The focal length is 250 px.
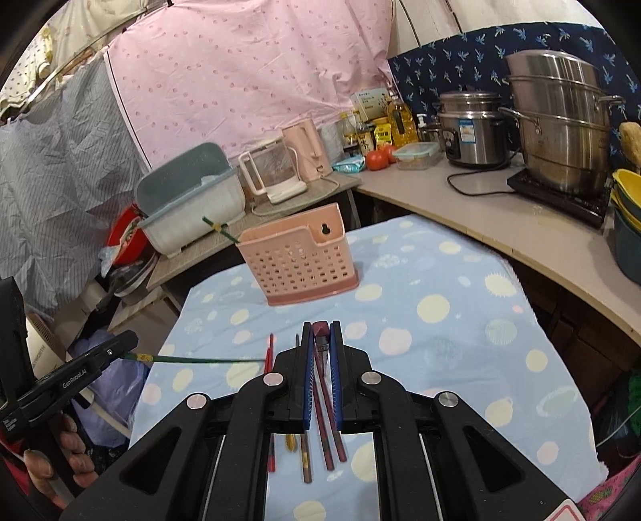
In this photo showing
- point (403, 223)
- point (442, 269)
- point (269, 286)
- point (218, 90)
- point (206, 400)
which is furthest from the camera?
point (218, 90)

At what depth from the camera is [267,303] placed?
0.496 metres

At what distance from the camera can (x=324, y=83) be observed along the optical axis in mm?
939

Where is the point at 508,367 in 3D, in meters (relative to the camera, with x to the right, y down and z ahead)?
(0.230, 0.120, 0.226)

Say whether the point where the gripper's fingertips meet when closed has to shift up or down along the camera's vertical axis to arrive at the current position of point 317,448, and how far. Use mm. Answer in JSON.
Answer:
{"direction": "down", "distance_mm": 169}

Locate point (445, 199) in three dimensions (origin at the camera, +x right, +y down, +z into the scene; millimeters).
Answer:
(307, -177, 553)

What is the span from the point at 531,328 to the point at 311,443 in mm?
326

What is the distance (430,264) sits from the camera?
0.428 m

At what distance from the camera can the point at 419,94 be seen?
0.950m

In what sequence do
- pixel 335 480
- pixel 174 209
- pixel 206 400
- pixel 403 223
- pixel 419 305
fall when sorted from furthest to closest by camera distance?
pixel 174 209 → pixel 403 223 → pixel 419 305 → pixel 335 480 → pixel 206 400

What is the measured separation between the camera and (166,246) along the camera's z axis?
2.460 ft

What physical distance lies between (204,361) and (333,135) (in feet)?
3.607

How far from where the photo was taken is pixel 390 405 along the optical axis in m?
0.061

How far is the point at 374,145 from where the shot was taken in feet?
3.379

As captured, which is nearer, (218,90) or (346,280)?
(346,280)

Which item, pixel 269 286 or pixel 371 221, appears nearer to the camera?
pixel 269 286

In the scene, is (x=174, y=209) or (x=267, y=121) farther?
(x=267, y=121)

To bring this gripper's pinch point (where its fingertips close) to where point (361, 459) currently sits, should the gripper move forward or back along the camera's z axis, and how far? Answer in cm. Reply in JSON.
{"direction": "forward", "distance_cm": 7.8}

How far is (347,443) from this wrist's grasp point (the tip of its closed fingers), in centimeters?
18.8

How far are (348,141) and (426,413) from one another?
3.992ft

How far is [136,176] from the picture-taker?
2.601ft

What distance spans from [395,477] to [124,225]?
49.77 inches

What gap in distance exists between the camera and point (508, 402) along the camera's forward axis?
7.55 inches

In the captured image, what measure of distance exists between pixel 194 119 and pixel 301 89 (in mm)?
488

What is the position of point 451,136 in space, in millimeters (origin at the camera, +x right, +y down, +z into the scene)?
(407, -422, 629)

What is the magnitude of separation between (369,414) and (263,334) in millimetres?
383

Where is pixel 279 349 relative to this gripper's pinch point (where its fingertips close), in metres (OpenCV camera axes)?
(-0.071, 0.092, 0.254)
